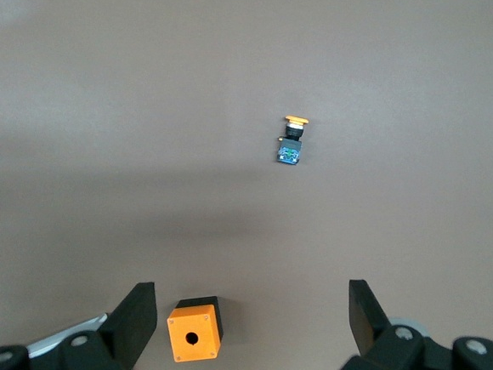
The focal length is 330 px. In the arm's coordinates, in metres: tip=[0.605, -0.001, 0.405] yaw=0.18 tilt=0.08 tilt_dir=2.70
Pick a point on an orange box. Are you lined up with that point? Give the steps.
Orange box: pixel (195, 329)
Going straight down, the gripper lands at: (281, 185)
Gap right in the image ≈ -0.142 m
Gap up in the image ≈ -0.231 m
Image right, in the arm's axes = (cos(yaw), sin(yaw)) = (cos(0.18), sin(0.18)) = (0.984, 0.179)
Image up, in the arm's axes = (-sin(yaw), cos(yaw)) = (-0.179, 0.984)
Move = gap right * image right + gap up * image up = -0.142 * (0.984, 0.179) + (-0.231) * (-0.179, 0.984) = (-0.098, -0.253) m
Goal = tip + move = (0.605, -0.001) + (-0.098, -0.253) = (0.507, -0.254) m
Length of the move = sqrt((-0.098)^2 + (-0.253)^2) = 0.271 m
Lined up (within 0.02 m)? 0.271 >= 0.02, so no
